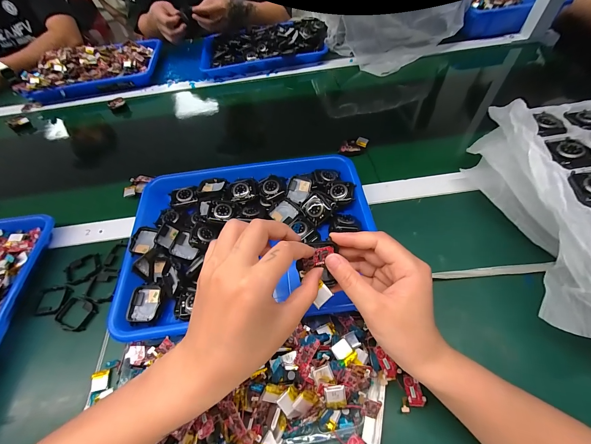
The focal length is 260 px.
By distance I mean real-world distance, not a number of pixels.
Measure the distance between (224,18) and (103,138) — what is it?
3.351 feet

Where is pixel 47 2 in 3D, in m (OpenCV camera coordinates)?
(-0.845, -0.747, 0.902)

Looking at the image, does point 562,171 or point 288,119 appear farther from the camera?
point 288,119

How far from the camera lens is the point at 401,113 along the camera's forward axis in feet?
5.692

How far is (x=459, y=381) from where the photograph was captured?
201mm

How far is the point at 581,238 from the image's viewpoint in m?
0.249

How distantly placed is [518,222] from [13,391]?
654mm

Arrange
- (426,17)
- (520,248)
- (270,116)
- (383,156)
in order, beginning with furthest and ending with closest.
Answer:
(383,156)
(270,116)
(426,17)
(520,248)

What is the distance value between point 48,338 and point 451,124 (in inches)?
78.27

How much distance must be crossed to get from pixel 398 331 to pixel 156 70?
2.849 ft

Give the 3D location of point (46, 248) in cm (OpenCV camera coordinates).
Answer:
(-37.7, 4.1, 40.0)

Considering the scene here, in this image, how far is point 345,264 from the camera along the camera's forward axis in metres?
0.226

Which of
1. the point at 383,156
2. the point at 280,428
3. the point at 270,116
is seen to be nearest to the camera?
the point at 280,428

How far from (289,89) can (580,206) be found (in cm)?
65.6

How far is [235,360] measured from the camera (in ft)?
0.583

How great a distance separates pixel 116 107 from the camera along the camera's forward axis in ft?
2.075

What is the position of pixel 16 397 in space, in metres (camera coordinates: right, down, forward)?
(-0.329, 0.207, 0.312)

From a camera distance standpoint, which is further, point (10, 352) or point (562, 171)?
point (10, 352)

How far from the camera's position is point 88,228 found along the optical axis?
42.5cm

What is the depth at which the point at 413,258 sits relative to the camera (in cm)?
21.4

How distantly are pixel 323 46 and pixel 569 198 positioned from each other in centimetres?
61.2

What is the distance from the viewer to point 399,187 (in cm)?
42.2

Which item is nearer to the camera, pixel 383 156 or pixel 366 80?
pixel 366 80
